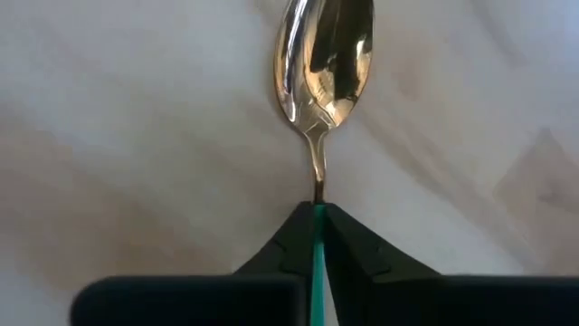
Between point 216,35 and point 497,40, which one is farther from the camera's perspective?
point 497,40

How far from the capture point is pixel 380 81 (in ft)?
0.365

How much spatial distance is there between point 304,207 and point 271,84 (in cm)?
4.4

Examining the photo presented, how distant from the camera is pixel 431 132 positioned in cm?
11.9

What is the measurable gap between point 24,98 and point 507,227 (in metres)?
0.189

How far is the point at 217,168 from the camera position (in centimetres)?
10.3

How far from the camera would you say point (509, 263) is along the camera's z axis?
13.4 cm

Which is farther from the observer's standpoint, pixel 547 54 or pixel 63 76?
pixel 547 54

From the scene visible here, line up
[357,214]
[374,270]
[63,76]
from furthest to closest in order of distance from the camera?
[357,214] > [63,76] > [374,270]

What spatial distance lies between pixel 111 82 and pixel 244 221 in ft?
0.207

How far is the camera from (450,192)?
124 mm

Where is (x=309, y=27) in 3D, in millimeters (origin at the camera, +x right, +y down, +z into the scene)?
(7, -45, 97)

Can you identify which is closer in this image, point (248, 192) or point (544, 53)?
point (248, 192)

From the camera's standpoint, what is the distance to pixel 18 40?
0.087 m

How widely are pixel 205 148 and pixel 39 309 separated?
7.4 cm

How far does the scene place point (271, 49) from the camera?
0.102 metres

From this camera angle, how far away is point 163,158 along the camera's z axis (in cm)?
9.9

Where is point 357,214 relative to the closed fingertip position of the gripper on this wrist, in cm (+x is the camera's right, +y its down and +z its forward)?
(1.6, 0.1, 0.7)

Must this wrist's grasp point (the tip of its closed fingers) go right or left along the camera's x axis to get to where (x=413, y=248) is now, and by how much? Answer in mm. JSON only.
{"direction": "right", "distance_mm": 41}

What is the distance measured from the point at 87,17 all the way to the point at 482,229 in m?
0.169

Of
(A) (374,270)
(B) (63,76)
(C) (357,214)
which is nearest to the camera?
(A) (374,270)

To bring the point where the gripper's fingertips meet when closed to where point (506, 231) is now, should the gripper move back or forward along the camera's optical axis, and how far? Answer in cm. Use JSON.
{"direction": "forward", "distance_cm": 2.3}

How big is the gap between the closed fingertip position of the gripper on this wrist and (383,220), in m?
0.029

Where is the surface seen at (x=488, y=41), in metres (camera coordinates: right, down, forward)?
(0.082, -0.051, 0.121)

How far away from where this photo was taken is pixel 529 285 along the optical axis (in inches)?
1.40

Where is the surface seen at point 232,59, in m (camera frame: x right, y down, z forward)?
(-0.019, -0.036, 0.100)

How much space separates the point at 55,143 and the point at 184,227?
0.047m
